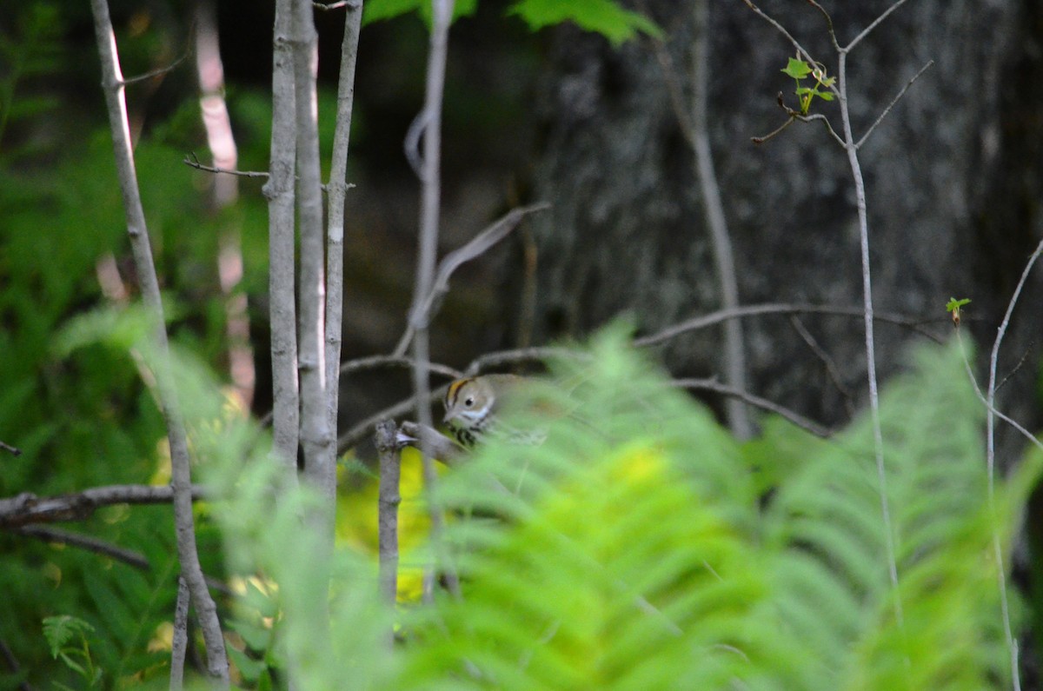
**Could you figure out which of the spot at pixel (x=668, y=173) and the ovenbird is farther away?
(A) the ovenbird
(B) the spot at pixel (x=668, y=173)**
(B) the spot at pixel (x=668, y=173)

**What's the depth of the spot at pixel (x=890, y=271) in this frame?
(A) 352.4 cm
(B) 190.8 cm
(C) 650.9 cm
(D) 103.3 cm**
(D) 103.3 cm

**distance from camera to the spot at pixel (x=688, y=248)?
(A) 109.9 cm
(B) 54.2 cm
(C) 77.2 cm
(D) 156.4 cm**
(A) 109.9 cm

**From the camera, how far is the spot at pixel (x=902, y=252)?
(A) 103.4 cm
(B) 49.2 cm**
(A) 103.4 cm

